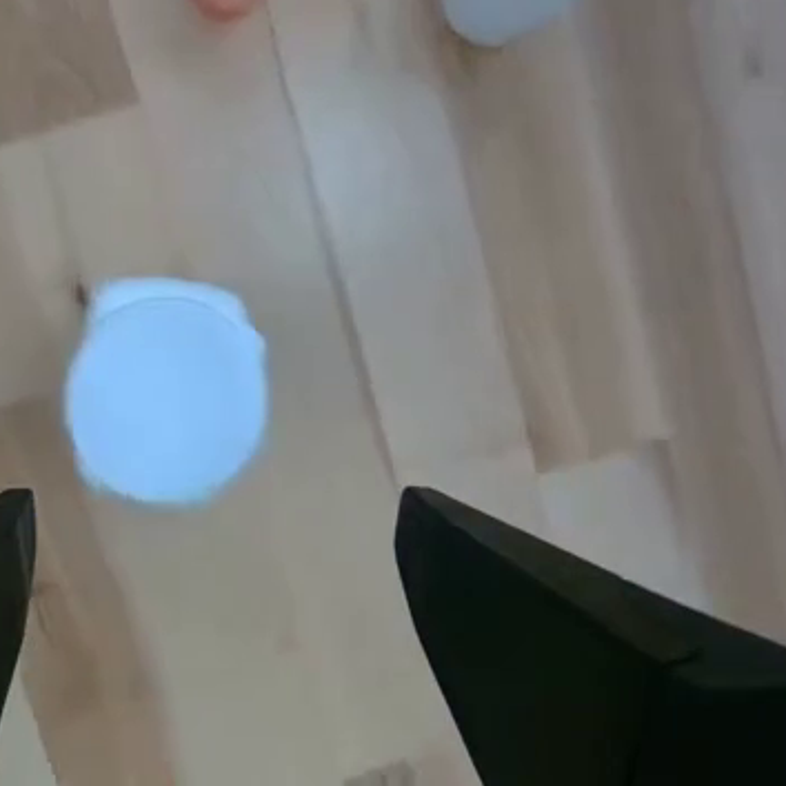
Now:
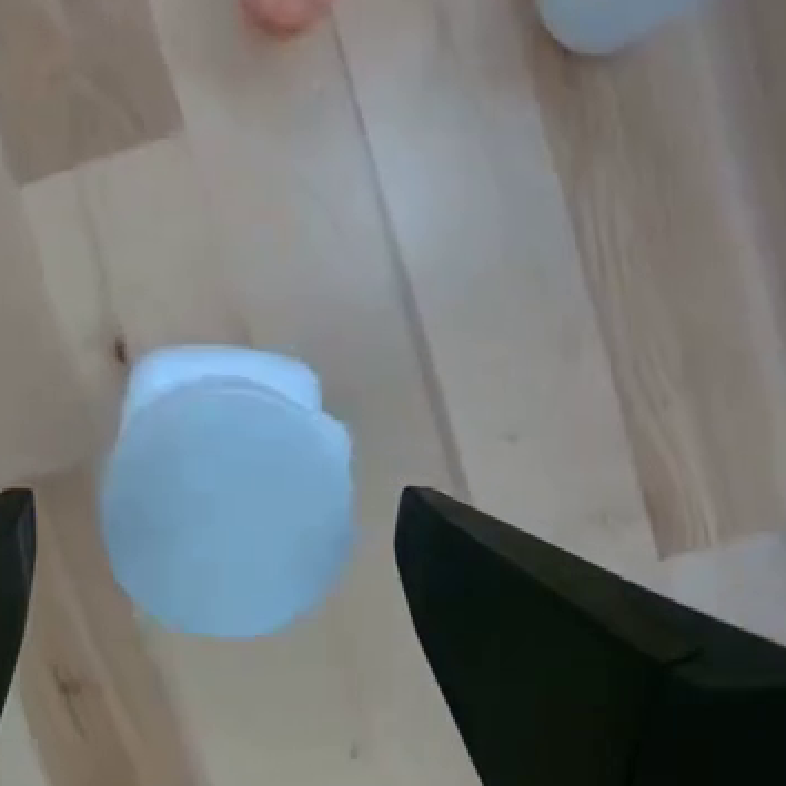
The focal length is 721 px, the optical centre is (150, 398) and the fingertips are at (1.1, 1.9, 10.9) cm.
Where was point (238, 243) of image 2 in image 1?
[183, 200]
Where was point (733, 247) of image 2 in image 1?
[598, 211]
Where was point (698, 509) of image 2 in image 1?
[570, 437]
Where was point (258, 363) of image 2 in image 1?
[196, 289]
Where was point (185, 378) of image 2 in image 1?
[135, 298]
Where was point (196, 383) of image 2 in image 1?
[144, 299]
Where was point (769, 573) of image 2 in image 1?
[626, 491]
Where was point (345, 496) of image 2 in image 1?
[261, 389]
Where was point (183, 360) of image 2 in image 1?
[133, 286]
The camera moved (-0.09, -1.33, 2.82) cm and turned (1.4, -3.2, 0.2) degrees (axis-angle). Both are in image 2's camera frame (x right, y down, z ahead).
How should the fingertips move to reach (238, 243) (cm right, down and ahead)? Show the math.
Same point in image 1: (183, 200)
Lens distortion: small
Without the rotation = (183, 200) rotated by (-1.4, 3.2, -0.2) degrees = (222, 218)
Shift in y = 218 - 243 = -25 px
Pixels from centre = 218 - 398 = -180 px
Depth = (focal length * move down - pixels from centre * move ahead) / shift = (721 * (-1.33) - (-180) * 2.82) / (-25) = (-958.93 - (-507.6)) / (-25) = -451.33 / (-25) = 18.1 cm
Right of the camera = (x - centre x) * depth / focal length = (238 - 150) * 18.1 / 721 = 2.2 cm
Down from the camera = (y - centre y) * depth / focal length = (243 - 398) * 18.1 / 721 = -3.9 cm
Offset = (right, down, depth) - fingertips = (2.2, -3.9, 18.1) - (1.1, 1.9, 10.9) = (1.1, -5.8, 7.2) cm
Between the fingers? no
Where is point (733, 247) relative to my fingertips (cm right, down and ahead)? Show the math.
Same point in image 1: (598, 211)
Lens distortion: small
Without the rotation = (598, 211) rotated by (-1.4, 3.2, -0.2) degrees = (652, 221)
Shift in x = 652 - 733 = -81 px
Pixels from centre = 652 - 150 = 502 px
Depth = (focal length * move right - pixels from centre * move ahead) / shift = (721 * (-0.09) - 502 * 2.82) / (-81) = (-64.89 - 1415.64) / (-81) = -1480.53 / (-81) = 18.3 cm
Right of the camera ≈ 15.0 cm
Down from the camera ≈ -3.9 cm
Offset = (right, down, depth) - fingertips = (15.0, -3.9, 18.3) - (1.1, 1.9, 10.9) = (13.9, -5.8, 7.4) cm
Between the fingers? no
